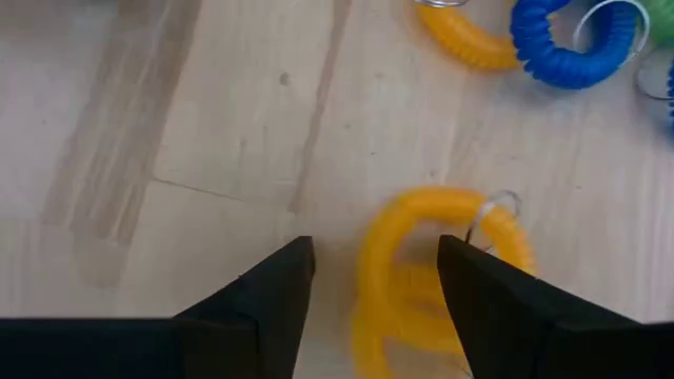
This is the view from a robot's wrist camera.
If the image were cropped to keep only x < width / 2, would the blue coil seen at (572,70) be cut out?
Yes.
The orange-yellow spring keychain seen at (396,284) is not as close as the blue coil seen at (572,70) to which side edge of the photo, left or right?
Right.
